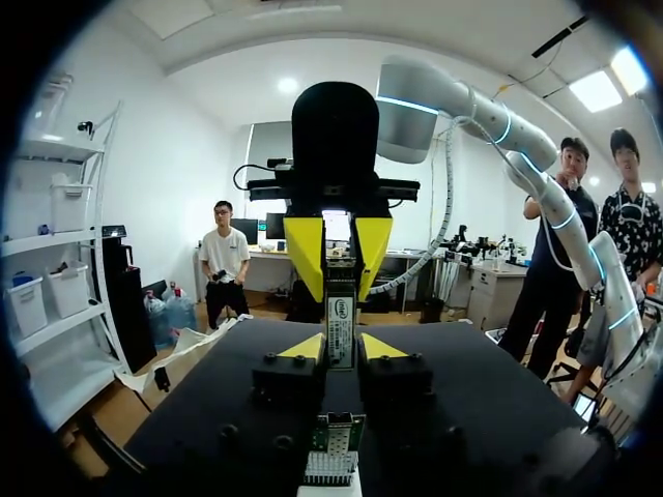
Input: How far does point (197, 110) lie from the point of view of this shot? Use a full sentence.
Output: From the viewpoint of this photo, point (197, 110) is 1787 millimeters away.
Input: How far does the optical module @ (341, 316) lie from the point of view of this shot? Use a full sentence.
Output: From the viewpoint of this photo, the optical module @ (341, 316) is 97 millimeters away.
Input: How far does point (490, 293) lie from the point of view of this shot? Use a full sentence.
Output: From the viewpoint of this photo, point (490, 293) is 1518 millimeters away.
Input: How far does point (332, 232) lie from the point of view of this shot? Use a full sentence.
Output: From the viewpoint of this photo, point (332, 232) is 2721 millimeters away.
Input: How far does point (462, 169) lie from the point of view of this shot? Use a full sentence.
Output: From the viewpoint of this photo, point (462, 169) is 2582 millimeters away.
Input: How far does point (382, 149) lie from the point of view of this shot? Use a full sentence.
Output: From the viewpoint of this photo, point (382, 149) is 293 millimeters away.
